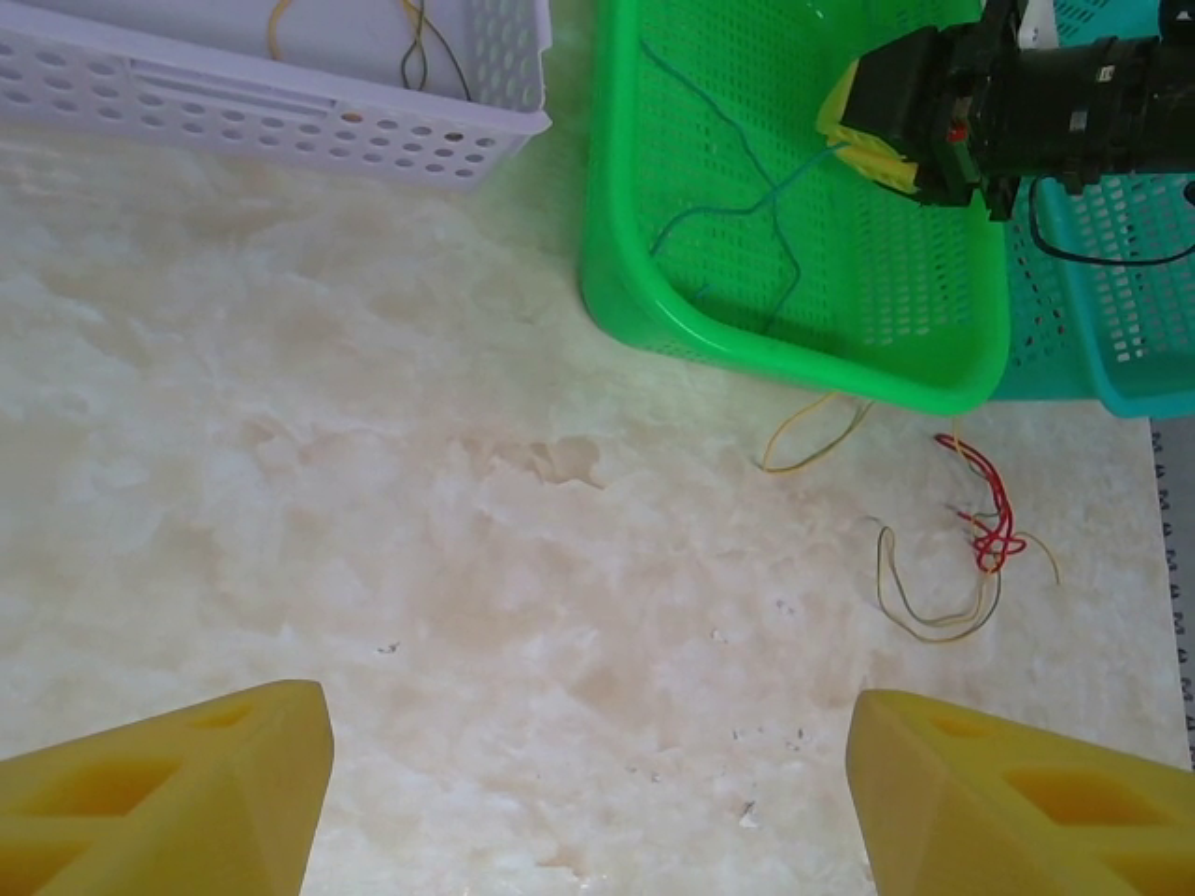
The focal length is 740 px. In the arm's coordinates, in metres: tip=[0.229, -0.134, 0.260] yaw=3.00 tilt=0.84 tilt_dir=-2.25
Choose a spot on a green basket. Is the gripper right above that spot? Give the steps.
Green basket: pixel (893, 316)
Going straight down, the gripper lands at: (295, 660)
Offset right in the image ≈ 0.334 m
Offset up in the image ≈ 0.209 m
Image right, in the arm's axes = (cos(yaw), sin(yaw)) = (cos(3.00), sin(3.00)) = (-0.990, 0.141)
Image up, in the arm's axes = (-sin(yaw), cos(yaw)) = (-0.141, -0.990)
Move = offset right · image right + offset up · image up = 0.334 · (-0.990, 0.141) + 0.209 · (-0.141, -0.990) = (-0.360, -0.160) m
Goal = tip + move = (0.229, -0.134) + (-0.360, -0.160) = (-0.131, -0.294) m
Distance to move = √((-0.360)² + (-0.160)²) = 0.394 m
Lined up (within 0.02 m)? 0.394 ≥ 0.02, so no
